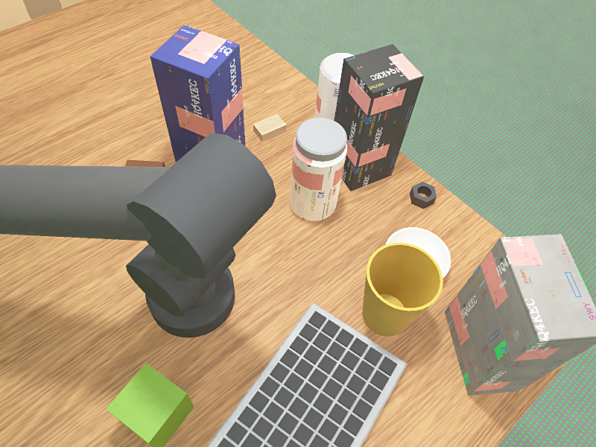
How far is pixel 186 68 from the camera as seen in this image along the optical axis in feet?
1.700

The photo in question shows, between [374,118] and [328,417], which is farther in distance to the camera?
[374,118]

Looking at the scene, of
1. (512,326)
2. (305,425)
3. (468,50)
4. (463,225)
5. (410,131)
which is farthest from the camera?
(468,50)

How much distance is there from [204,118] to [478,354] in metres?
0.404

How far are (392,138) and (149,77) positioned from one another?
436 millimetres

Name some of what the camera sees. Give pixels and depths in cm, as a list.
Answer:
- nut [422, 190]: 69.8 cm
- jar [317, 167]: 56.8 cm
- cup [399, 286]: 58.6 cm
- block [270, 127]: 74.2 cm

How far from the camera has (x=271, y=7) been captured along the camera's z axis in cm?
229.4

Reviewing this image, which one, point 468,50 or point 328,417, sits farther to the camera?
point 468,50

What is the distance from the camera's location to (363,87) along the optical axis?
0.561 metres

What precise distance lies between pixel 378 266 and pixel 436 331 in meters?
0.119

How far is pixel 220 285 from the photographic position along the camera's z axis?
1.862ft

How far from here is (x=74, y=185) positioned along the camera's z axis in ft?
1.218

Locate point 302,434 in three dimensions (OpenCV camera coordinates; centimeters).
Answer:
(0.5, 21.8, 49.8)

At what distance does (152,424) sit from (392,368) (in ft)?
0.851

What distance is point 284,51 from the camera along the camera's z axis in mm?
2113

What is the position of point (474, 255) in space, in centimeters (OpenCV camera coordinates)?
(23.7, 4.4, 64.9)

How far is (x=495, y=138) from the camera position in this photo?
6.167 feet

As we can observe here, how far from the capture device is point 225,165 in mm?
354
